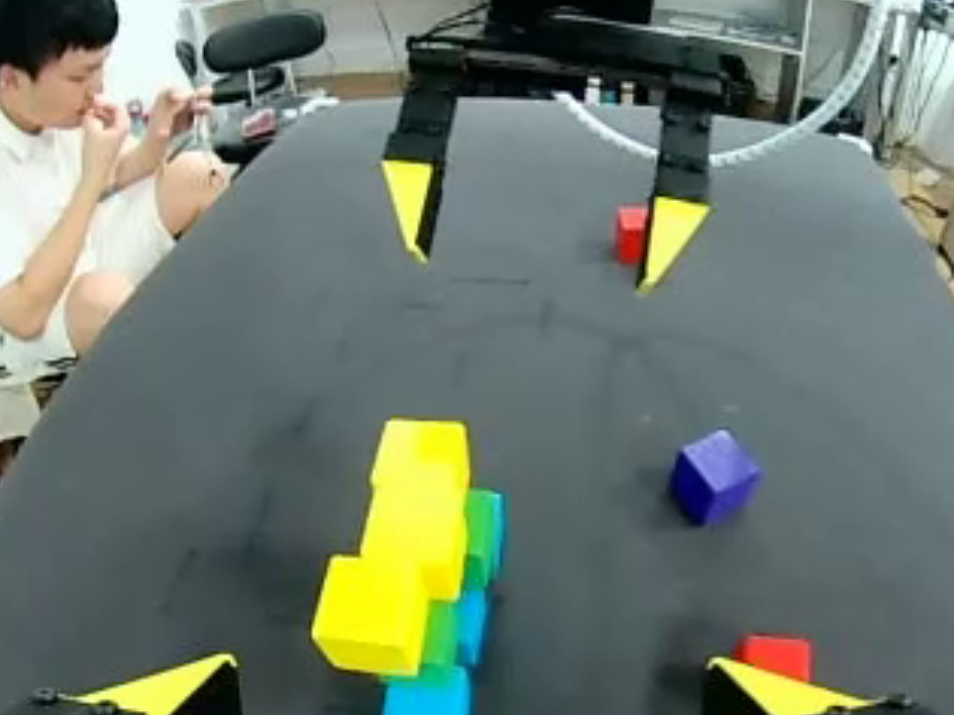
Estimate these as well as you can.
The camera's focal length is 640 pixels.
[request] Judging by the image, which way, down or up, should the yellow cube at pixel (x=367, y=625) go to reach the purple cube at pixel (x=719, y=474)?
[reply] up
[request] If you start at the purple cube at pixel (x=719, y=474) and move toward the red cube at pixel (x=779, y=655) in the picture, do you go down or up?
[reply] down
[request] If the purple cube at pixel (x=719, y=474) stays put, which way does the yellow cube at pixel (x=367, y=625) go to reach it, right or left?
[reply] right
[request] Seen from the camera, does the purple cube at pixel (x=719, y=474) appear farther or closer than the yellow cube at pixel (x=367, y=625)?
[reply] farther
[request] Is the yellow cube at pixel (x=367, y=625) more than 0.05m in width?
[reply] no
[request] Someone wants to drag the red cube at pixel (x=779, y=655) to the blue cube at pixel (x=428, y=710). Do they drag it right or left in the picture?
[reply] left
